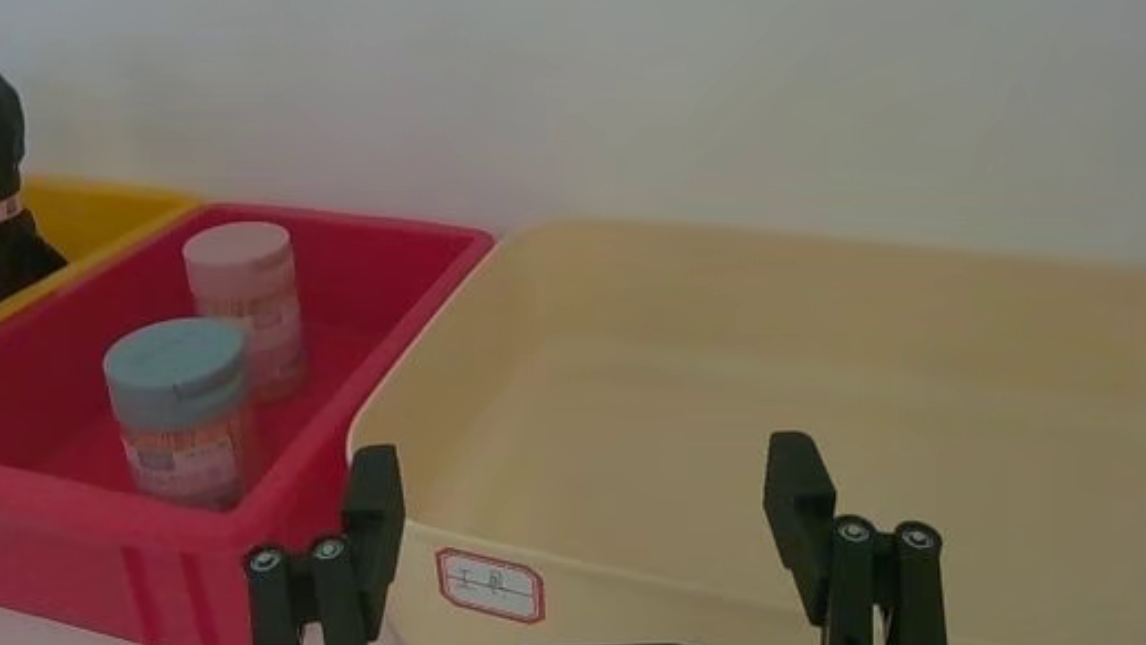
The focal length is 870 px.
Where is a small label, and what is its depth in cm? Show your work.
Pixel: (488, 586)
Edges: (437, 572), (544, 599)
Size in the image = √((544 - 437)² + (599 - 572)²) = 110 px
Real size ≈ 3.0 cm
Depth = focal length × real size / size in the image = 870 × 3.0 / 110 = 23.7 cm
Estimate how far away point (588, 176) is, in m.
0.461
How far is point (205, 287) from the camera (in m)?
0.392
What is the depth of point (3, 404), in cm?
36.8
